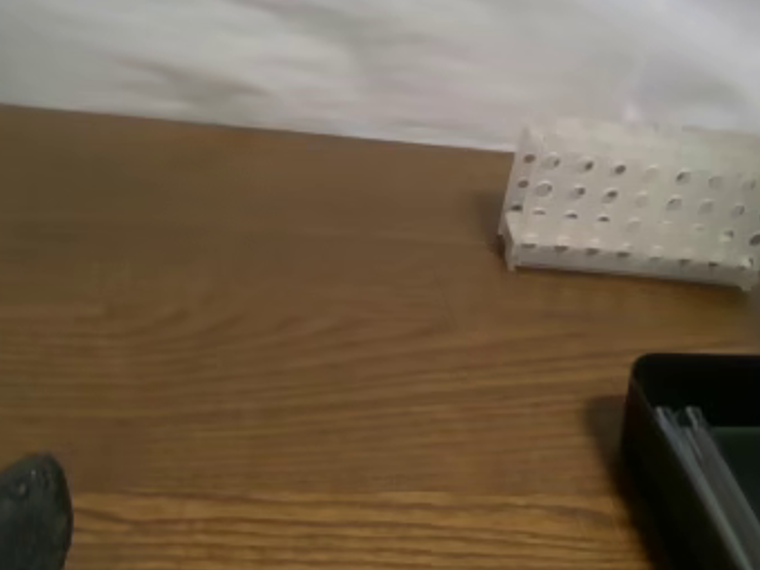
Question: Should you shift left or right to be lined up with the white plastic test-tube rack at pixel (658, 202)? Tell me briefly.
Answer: Right, no doubt.

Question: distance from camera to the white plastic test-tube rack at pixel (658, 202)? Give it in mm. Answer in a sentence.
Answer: Its depth is about 490 mm.

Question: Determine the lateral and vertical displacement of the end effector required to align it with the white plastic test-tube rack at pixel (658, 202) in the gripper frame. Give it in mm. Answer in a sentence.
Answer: It's 139 mm right and 126 mm down.

